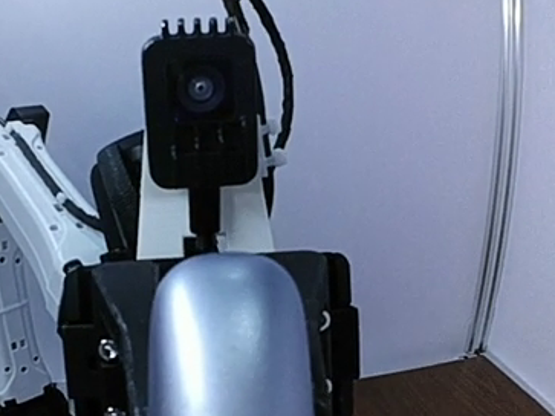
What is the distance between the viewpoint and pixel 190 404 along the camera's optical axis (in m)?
0.071

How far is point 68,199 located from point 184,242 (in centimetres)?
20.2

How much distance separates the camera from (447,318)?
0.913 m

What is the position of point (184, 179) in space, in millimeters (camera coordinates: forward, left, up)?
(167, 30, 9)

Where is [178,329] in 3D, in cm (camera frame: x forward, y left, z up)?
(7.6, 1.5, -1.8)

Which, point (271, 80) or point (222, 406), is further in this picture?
point (271, 80)

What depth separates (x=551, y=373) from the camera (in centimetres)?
74.6

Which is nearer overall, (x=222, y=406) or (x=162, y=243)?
(x=222, y=406)

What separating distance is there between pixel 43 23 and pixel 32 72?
0.221 ft

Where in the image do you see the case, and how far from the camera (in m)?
(231, 413), 0.070 m

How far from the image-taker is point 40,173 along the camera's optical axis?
35.4cm

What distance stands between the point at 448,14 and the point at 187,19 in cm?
41.5

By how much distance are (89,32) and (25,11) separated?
0.093 m

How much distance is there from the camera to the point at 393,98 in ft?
2.541

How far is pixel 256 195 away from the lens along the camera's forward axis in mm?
181

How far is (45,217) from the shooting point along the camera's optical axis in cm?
32.2

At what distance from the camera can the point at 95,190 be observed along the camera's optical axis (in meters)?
0.281

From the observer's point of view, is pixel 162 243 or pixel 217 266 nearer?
pixel 217 266
